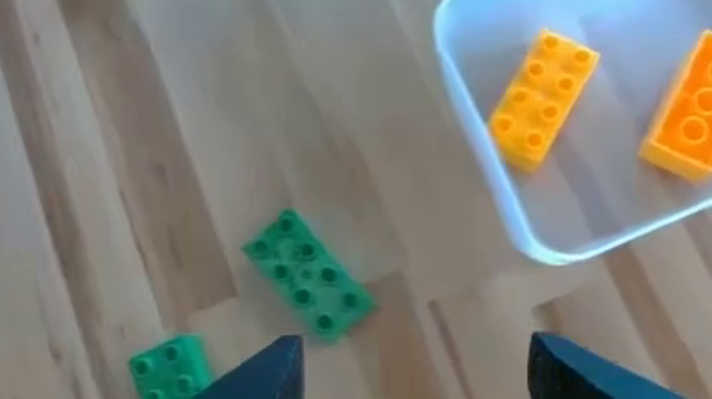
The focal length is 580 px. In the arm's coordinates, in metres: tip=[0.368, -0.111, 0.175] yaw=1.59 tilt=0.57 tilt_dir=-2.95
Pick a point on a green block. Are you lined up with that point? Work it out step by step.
Green block: at (331, 300)
Spot straight below the gripper: (430, 370)
Gap right in the picture ≈ -0.046 m
Gap up in the picture ≈ 0.033 m
Picture right, in the arm's axes = (cos(yaw), sin(yaw)) = (cos(1.59), sin(1.59)) = (-0.019, 1.000)
Picture up, in the arm's axes = (-sin(yaw), cos(yaw)) = (-1.000, -0.019)
Move = gap right * picture right + gap up * picture up = -0.046 * (-0.019, 1.000) + 0.033 * (-1.000, -0.019) = (-0.032, -0.047) m
Target = tip + move = (0.368, -0.111) + (-0.032, -0.047) = (0.336, -0.158) m
Length of the move = sqrt((-0.032)^2 + (-0.047)^2) = 0.057 m
Lined up (within 0.02 m)? 0.057 >= 0.02, so no
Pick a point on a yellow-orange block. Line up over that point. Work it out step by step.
Yellow-orange block: at (709, 94)
Spot straight below the gripper: (430, 370)
Gap right in the picture ≈ 0.135 m
Gap up in the picture ≈ 0.128 m
Picture right, in the arm's axes = (cos(yaw), sin(yaw)) = (cos(1.59), sin(1.59)) = (-0.019, 1.000)
Picture up, in the arm's axes = (-sin(yaw), cos(yaw)) = (-1.000, -0.019)
Move = gap right * picture right + gap up * picture up = 0.135 * (-0.019, 1.000) + 0.128 * (-1.000, -0.019) = (-0.131, 0.133) m
Target = tip + move = (0.368, -0.111) + (-0.131, 0.133) = (0.237, 0.022) m
Length of the move = sqrt((-0.131)^2 + 0.133^2) = 0.187 m
Lined up before moving (within 0.02 m)? 0.187 >= 0.02, so no
